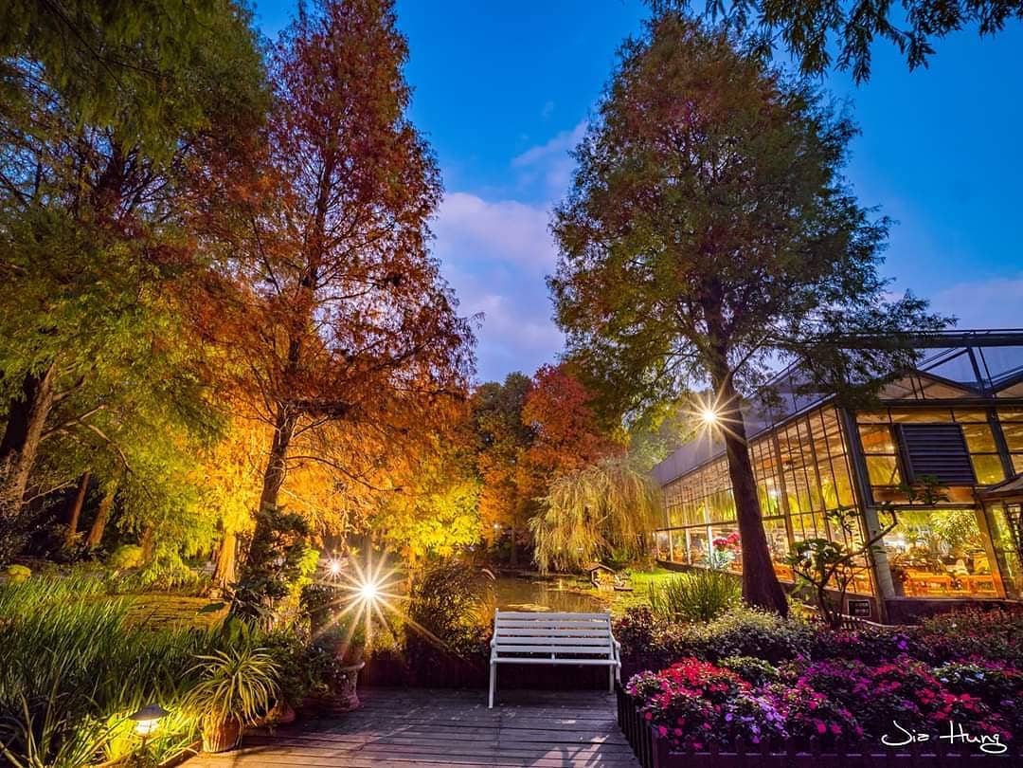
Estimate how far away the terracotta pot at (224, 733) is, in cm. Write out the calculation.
Opposite edges: (201, 736), (241, 736)
True size ≈ 34.2 cm
Apparent size = 241 - 201 = 40 px
Focal length ≈ 440 px
Distance from the camera = focal length · true size / apparent size = 440 · 34.2 / 40 = 376.2 cm
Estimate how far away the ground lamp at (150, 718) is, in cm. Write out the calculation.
Opposite edges: (135, 733), (164, 709)
True size ≈ 27.8 cm
Apparent size = √((164 - 135)² + (733 - 709)²) = 38 px
Distance from the camera = focal length · true size / apparent size = 440 · 27.8 / 38 = 321.9 cm
